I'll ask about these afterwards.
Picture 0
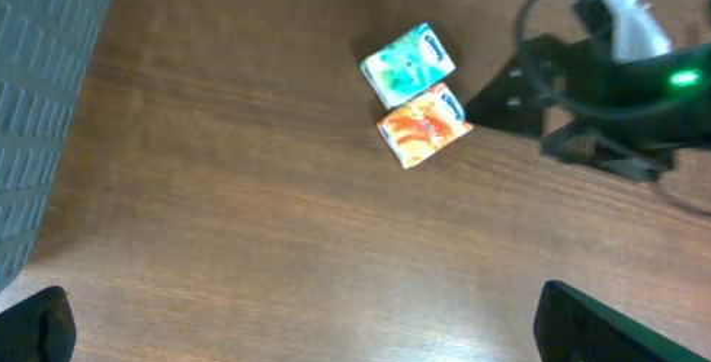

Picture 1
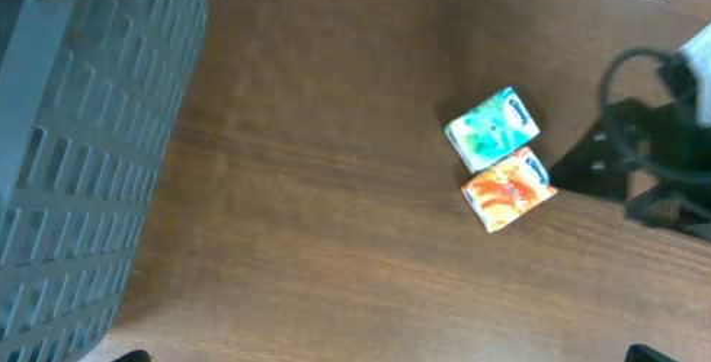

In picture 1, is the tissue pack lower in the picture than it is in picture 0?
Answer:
yes
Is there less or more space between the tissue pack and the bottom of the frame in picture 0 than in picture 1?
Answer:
more
